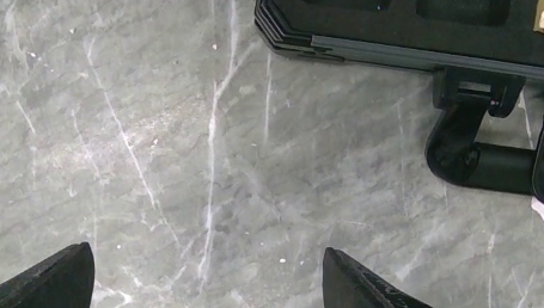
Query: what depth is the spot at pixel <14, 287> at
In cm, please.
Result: approx. 10.1 cm
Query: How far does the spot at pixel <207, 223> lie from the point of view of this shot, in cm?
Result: approx. 29.3 cm
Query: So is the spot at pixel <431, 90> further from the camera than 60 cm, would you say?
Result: no
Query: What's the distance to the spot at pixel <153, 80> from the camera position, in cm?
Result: approx. 28.7 cm
